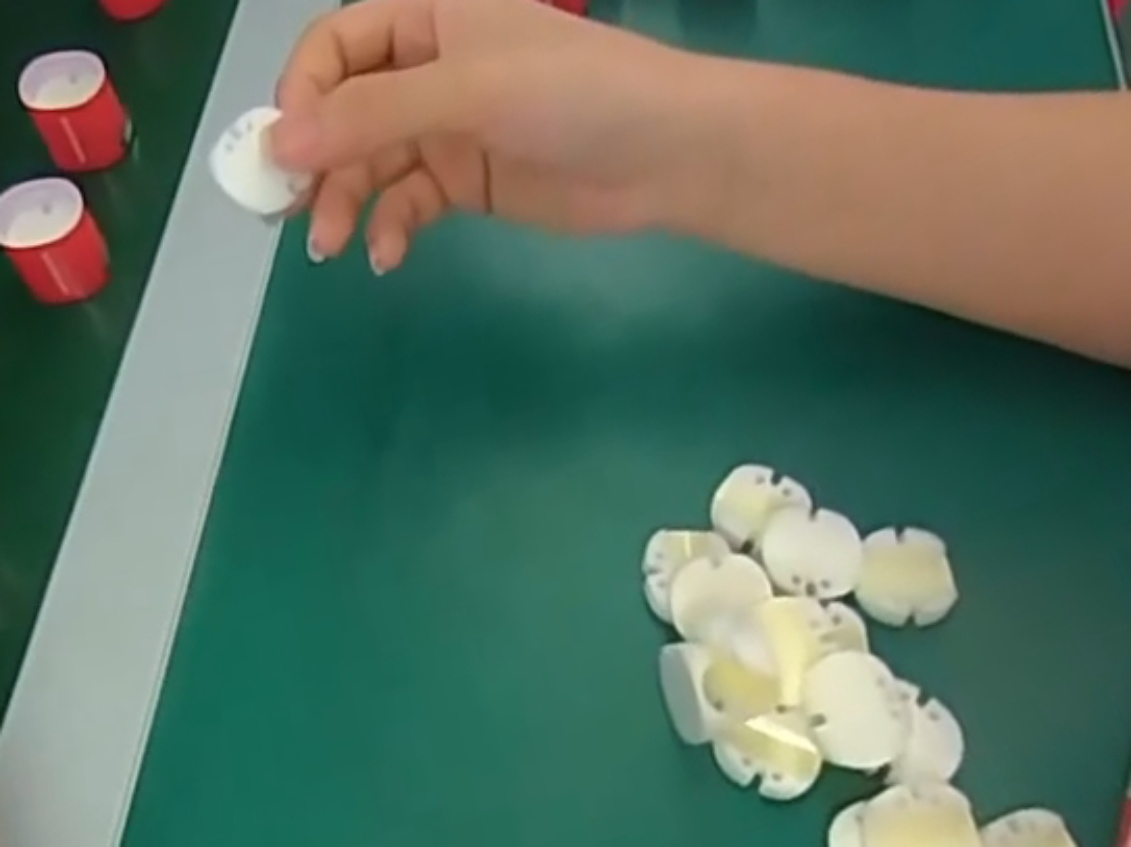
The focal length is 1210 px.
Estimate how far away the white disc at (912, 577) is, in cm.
33.9
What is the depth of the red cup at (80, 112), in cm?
44.6
